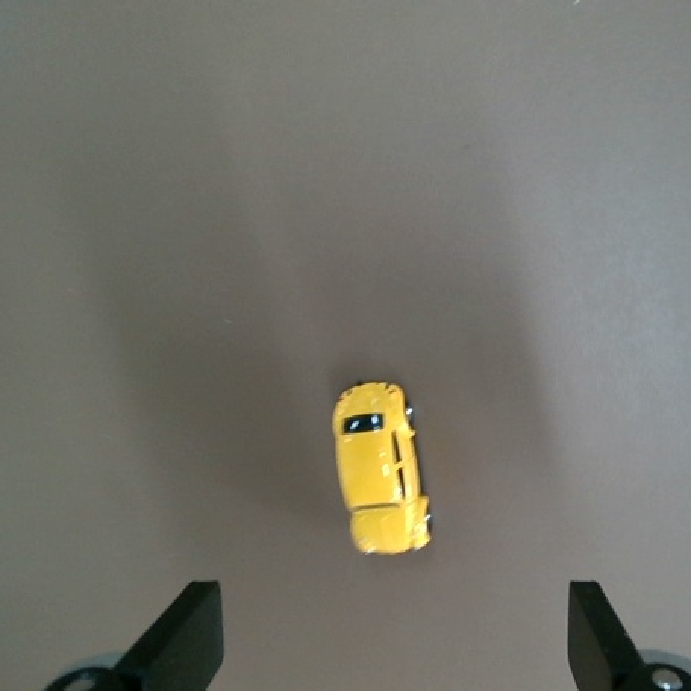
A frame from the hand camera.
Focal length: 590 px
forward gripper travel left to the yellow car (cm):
17.1
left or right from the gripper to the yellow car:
left
